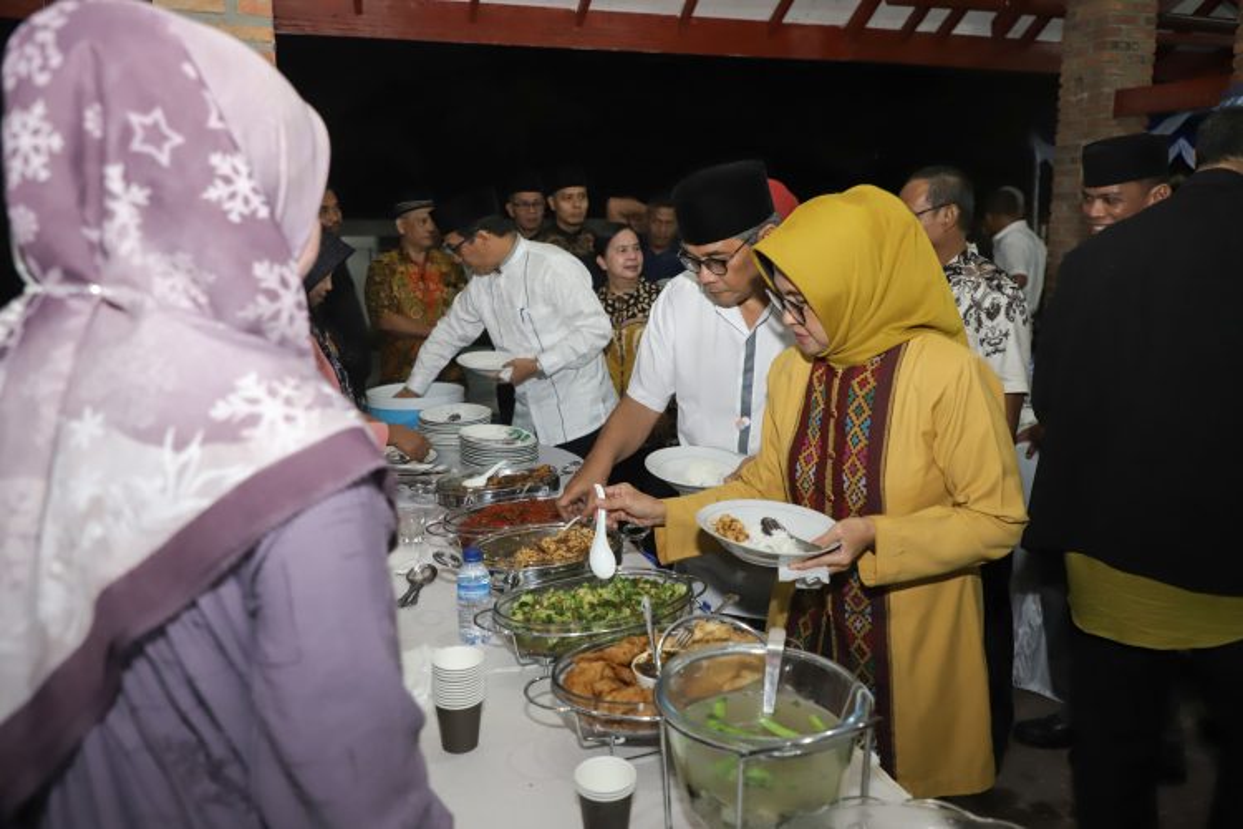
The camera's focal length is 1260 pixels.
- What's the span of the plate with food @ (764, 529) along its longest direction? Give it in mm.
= 237
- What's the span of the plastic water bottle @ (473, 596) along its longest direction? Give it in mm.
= 156
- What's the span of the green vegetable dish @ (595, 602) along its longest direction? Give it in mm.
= 292
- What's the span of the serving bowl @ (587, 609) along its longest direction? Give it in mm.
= 358
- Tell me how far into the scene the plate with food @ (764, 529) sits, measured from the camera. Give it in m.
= 2.11
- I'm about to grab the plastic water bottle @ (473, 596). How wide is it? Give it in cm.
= 5
